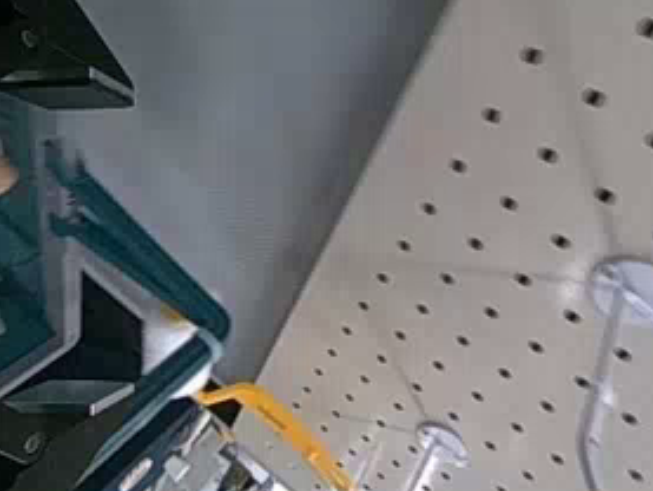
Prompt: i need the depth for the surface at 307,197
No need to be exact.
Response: About 34 cm.

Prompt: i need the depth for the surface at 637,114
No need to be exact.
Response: About 18 cm.

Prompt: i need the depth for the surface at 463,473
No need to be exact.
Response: About 34 cm.

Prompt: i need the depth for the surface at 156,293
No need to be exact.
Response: About 26 cm.

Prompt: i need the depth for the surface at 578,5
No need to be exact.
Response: About 18 cm.

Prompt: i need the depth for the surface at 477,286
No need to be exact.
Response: About 26 cm.

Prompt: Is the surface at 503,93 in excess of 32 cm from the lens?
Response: no

